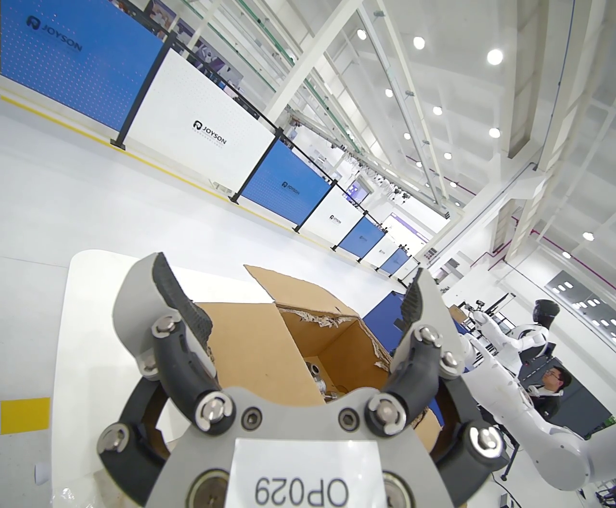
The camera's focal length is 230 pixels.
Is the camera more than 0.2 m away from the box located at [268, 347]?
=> yes
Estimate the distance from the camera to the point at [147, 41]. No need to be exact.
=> 1.8 m
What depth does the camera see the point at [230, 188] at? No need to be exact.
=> 3.1 m
